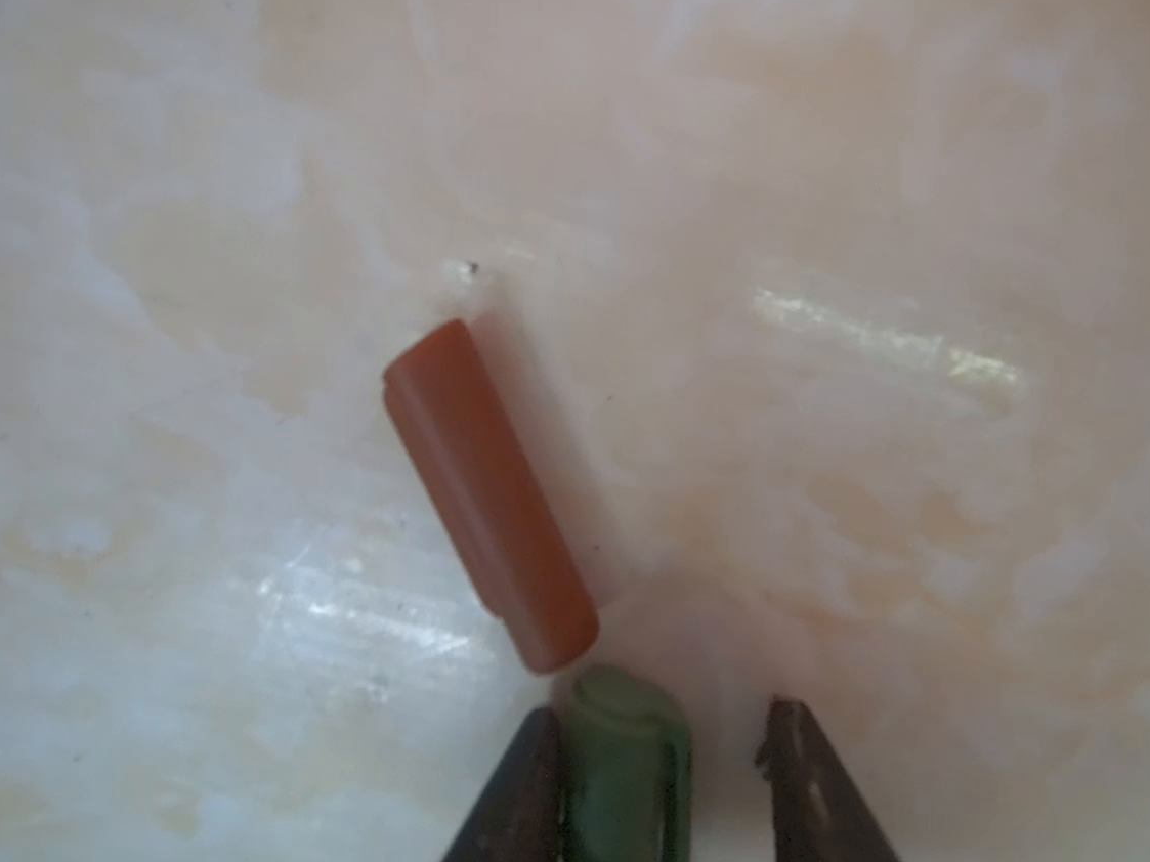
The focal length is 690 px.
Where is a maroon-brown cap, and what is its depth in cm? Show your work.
Position in the image: (487, 501)
Edges: (416, 342), (563, 667)
Size in pixels = √((563 − 416)² + (667 − 342)²) = 357 px
True size ≈ 4.3 cm
Distance from the camera = focal length × true size / size in pixels = 690 × 4.3 / 357 = 8.3 cm
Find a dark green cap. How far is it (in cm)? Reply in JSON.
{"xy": [622, 808], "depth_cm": 9.0}
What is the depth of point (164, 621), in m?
0.098
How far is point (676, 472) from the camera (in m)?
0.094
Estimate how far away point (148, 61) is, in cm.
8.8
